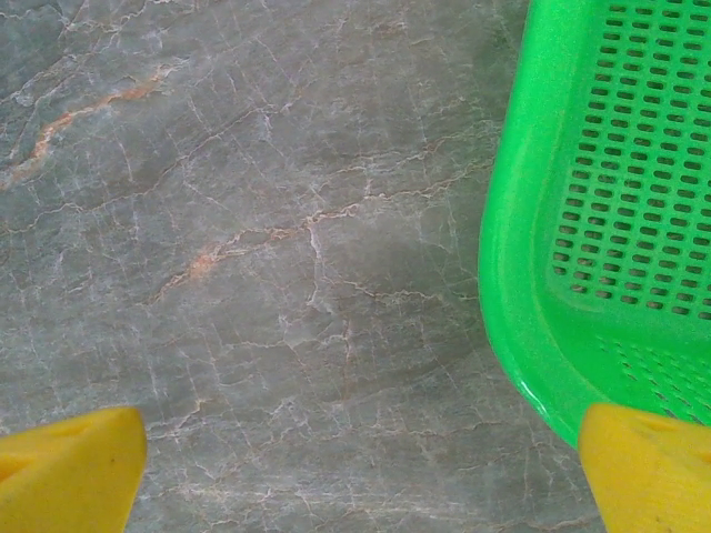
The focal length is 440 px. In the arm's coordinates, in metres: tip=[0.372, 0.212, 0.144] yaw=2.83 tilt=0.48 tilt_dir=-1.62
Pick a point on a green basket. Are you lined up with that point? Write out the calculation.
Green basket: pixel (596, 263)
Where the gripper would land: (394, 336)
Offset right in the image: about 0.096 m
Offset up in the image: about 0.036 m
Image right, in the arm's axes = (cos(yaw), sin(yaw)) = (cos(2.83), sin(2.83)) = (-0.952, 0.307)
Image up, in the arm's axes = (-sin(yaw), cos(yaw)) = (-0.307, -0.952)
Move = offset right * image right + offset up * image up = 0.096 * (-0.952, 0.307) + 0.036 * (-0.307, -0.952) = (-0.102, -0.005) m
New position = tip + move = (0.372, 0.212) + (-0.102, -0.005) = (0.270, 0.207) m
Length of the move = sqrt((-0.102)^2 + (-0.005)^2) = 0.102 m
Lined up (within 0.02 m)? 0.102 >= 0.02, so no
